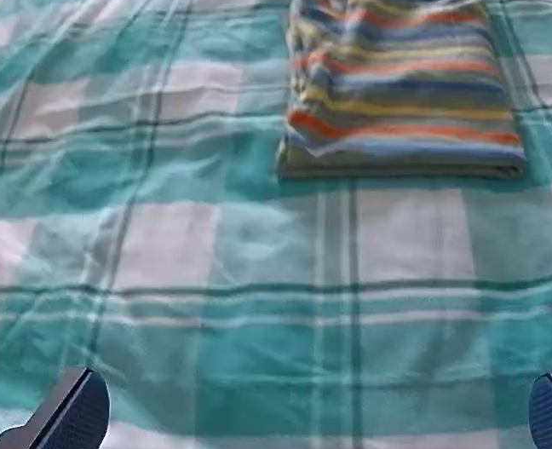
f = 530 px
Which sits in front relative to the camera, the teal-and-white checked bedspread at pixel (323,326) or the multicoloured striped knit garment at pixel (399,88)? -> the teal-and-white checked bedspread
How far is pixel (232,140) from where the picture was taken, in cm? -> 41.1 cm
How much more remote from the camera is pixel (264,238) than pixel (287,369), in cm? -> 5.6 cm
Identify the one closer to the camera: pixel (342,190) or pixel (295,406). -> pixel (295,406)
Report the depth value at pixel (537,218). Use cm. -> 32.3 cm
